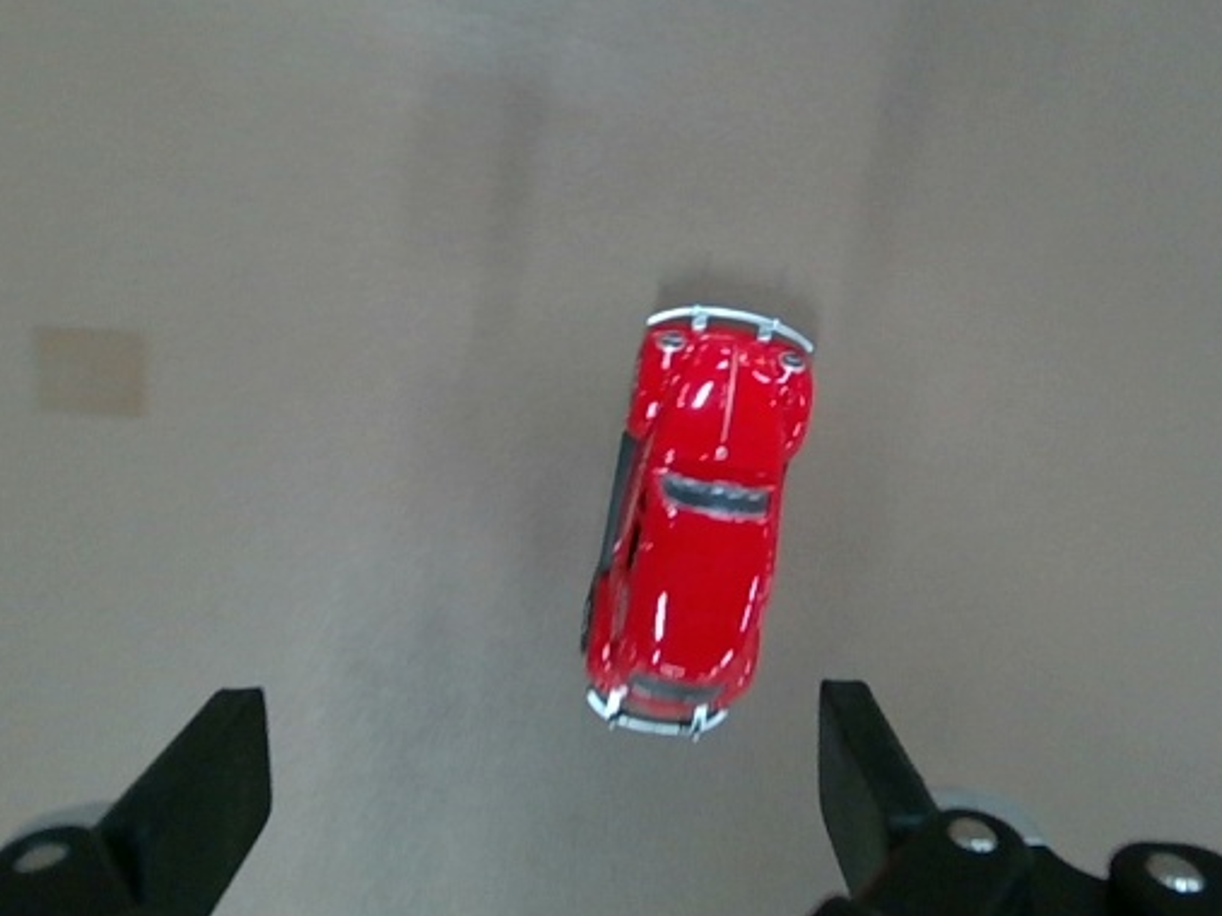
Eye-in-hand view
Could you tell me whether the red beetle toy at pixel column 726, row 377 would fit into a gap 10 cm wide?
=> yes
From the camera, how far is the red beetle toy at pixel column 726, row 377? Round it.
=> I'd estimate 24 cm.
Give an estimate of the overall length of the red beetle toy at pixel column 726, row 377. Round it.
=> About 12 cm.
